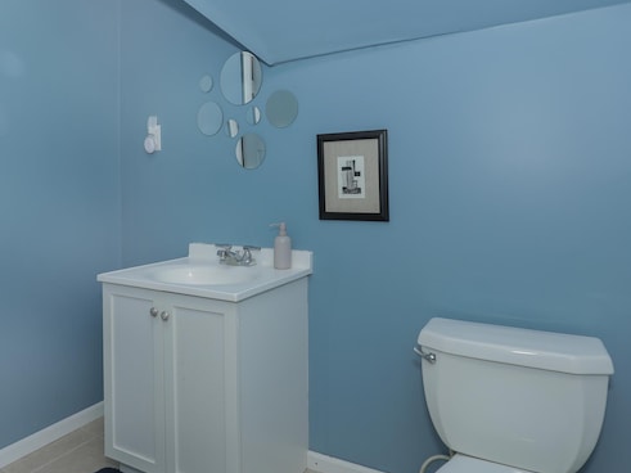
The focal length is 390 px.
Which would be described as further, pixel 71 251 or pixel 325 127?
pixel 71 251

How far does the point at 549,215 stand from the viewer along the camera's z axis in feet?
4.13

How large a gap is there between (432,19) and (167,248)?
1.62 meters

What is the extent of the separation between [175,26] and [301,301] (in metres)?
1.51

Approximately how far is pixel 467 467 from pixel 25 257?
1.95 meters

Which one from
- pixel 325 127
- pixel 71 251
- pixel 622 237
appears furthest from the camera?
pixel 71 251

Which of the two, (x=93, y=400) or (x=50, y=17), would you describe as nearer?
(x=50, y=17)

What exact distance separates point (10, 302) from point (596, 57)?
2439 mm

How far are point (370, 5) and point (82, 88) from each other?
1.53 metres

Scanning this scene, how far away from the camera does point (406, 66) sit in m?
1.43

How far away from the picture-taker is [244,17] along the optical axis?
1484 mm

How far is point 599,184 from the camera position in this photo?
119cm

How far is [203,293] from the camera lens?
51.3 inches

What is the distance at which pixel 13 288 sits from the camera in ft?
5.73

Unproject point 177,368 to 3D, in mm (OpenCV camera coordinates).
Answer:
(-495, 472, 1424)

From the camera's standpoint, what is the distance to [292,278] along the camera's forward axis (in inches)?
60.7

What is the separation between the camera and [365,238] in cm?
155

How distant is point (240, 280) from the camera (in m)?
1.59

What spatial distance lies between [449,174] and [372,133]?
1.08ft

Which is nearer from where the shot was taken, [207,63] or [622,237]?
[622,237]

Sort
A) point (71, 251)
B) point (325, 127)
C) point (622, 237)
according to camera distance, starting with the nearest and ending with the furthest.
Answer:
point (622, 237), point (325, 127), point (71, 251)

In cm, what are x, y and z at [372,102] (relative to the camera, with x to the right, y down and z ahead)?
(22, -53, 150)

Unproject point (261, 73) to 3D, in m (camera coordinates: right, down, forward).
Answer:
(-0.24, -0.74, 1.72)
